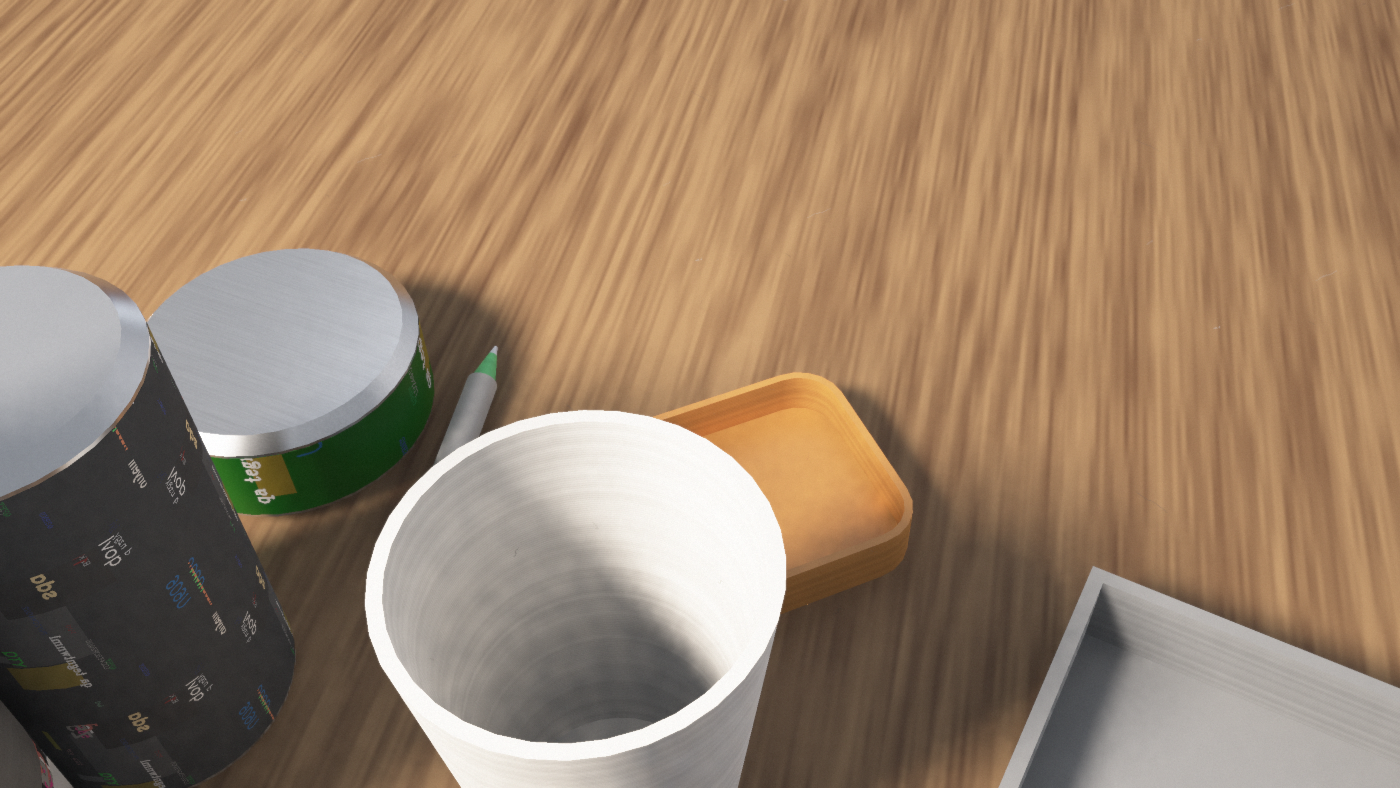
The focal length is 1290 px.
[request] Need to know if the can located at 298,375 is further from the camera than the cup located at 581,605.
[reply] Yes.
[request] Please tell me the depth of the spot at 895,681 as seen from the camera.
[reply] 335 mm.
[request] Which of the spot at 679,640 and the spot at 782,463 is the camera farther from?
[reply] The spot at 782,463.
[request] Work out how far the spot at 294,518 is from the camera's viewpoint.
[reply] 376 mm.
[request] which of the spot at 357,290 and the spot at 17,316 does the camera see from farther away
[reply] The spot at 357,290.
[request] What's the distance to the spot at 469,578 from the camera position?
[reply] 270 mm.
